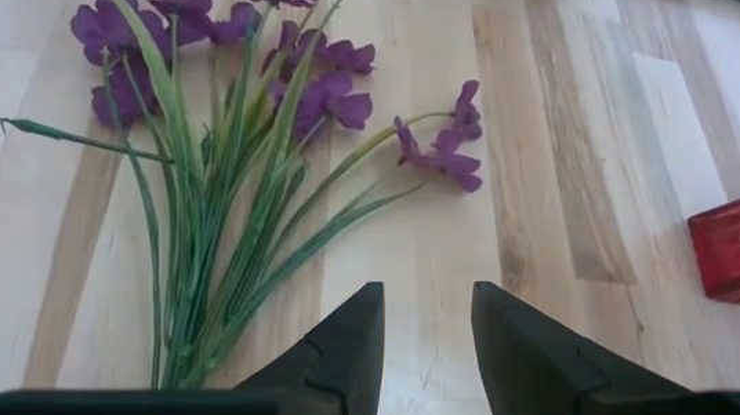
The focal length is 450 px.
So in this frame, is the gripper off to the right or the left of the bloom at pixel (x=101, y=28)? Right
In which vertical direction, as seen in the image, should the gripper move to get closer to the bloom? Up
